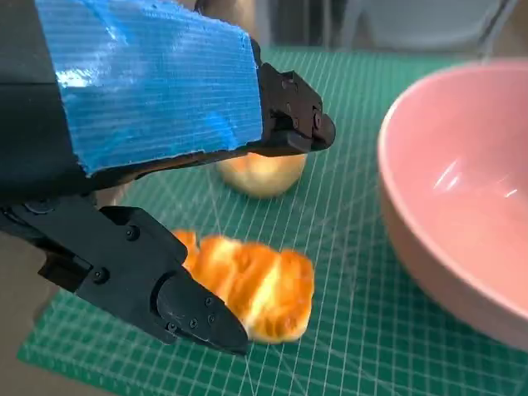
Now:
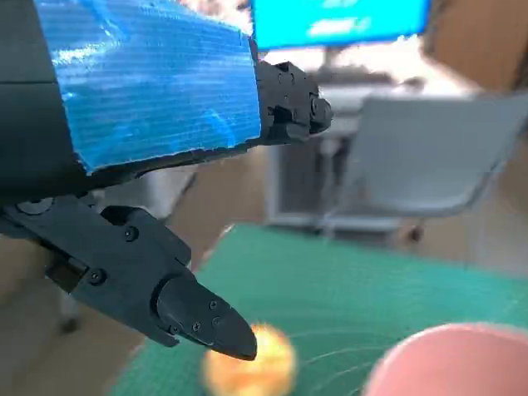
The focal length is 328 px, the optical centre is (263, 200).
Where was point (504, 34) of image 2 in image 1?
out of view
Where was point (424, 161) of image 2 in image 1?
out of view
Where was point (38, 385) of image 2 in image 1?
hidden
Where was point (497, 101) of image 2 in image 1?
out of view
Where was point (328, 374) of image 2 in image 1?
[355, 152]
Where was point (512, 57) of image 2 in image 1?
out of view
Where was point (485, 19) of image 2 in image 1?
out of view
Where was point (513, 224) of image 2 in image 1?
out of view
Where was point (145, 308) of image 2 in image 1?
on the gripper
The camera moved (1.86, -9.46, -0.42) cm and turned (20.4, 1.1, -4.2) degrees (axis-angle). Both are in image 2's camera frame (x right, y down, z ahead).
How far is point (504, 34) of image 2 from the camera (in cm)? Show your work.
Same point in image 1: out of view, so can't triangulate
Estimated depth: about 203.4 cm
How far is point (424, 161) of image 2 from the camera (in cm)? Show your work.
Same point in image 1: out of view, so can't triangulate
Estimated depth: about 83.0 cm
